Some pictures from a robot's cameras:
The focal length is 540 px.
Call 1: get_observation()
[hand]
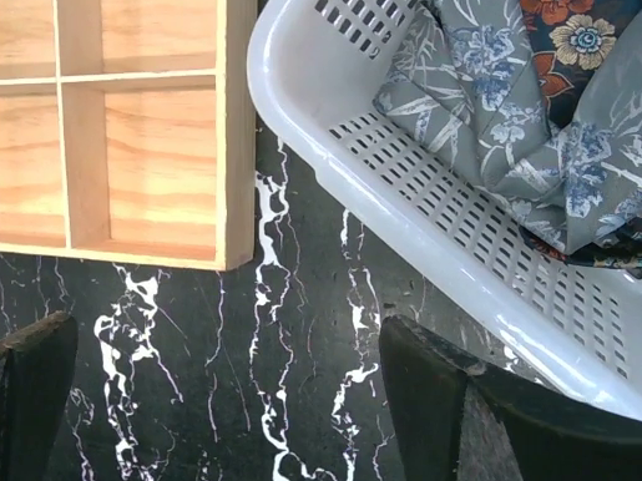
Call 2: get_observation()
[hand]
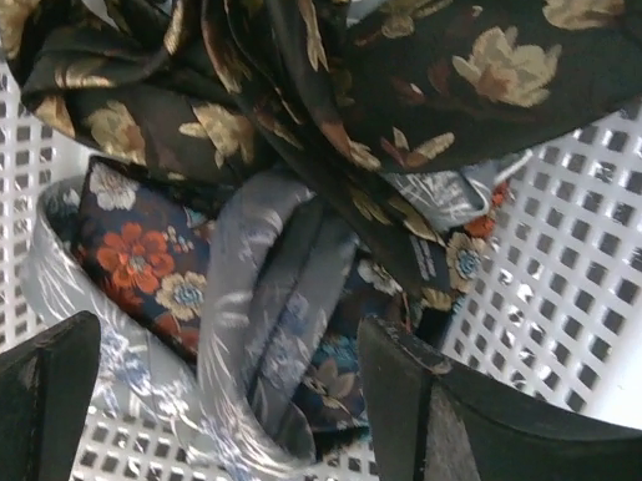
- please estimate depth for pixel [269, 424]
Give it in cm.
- 20 cm
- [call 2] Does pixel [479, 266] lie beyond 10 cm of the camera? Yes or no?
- yes
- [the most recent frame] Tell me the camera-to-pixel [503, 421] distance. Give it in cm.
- 8 cm
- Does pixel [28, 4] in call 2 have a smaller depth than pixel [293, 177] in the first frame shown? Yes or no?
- yes
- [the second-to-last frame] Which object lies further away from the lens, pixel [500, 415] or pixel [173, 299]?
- pixel [173, 299]
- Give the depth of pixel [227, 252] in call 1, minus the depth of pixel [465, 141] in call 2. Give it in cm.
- 13 cm
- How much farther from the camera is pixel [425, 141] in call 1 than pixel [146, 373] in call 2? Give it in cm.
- 7 cm
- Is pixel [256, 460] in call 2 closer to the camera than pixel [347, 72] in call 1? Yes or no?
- yes
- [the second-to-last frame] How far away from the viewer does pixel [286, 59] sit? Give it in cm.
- 24 cm
